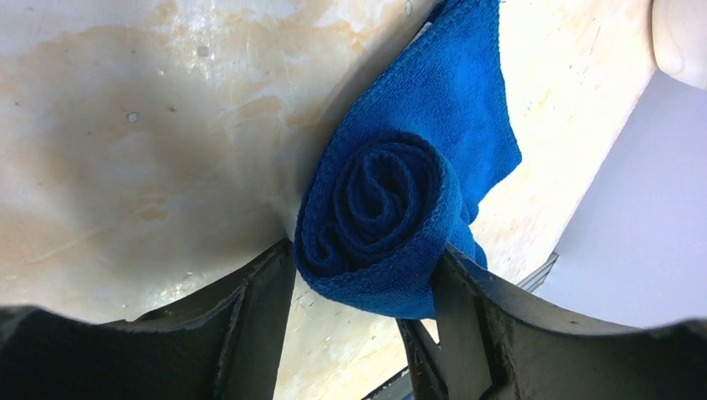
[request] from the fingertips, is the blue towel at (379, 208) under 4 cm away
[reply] Yes
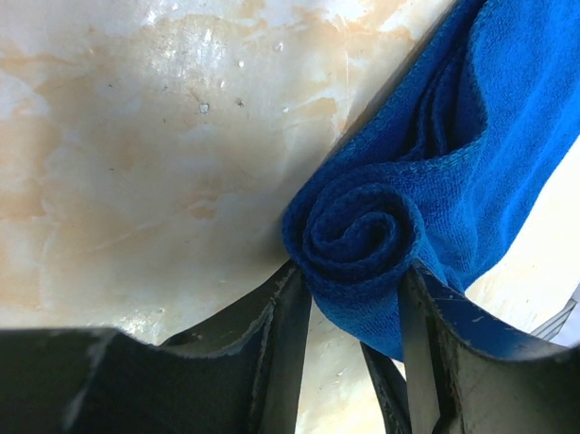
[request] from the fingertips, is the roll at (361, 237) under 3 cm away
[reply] Yes
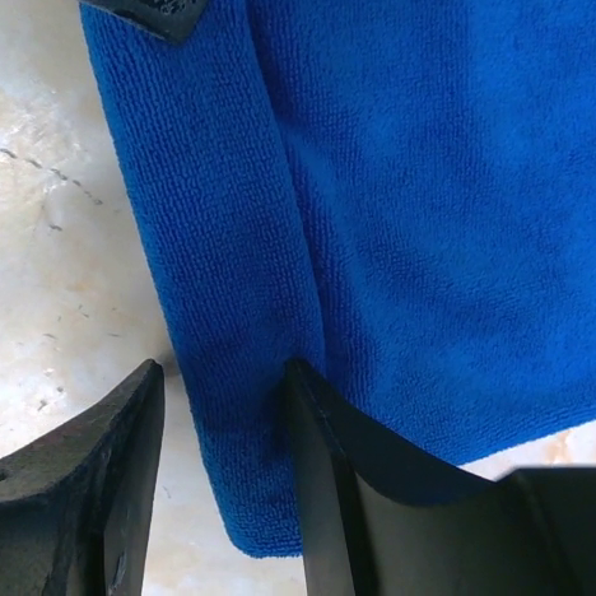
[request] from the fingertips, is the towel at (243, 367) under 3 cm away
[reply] Yes
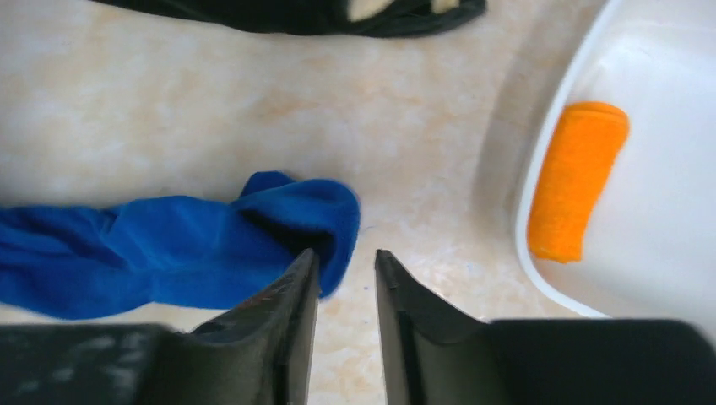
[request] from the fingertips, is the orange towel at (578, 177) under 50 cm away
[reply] Yes
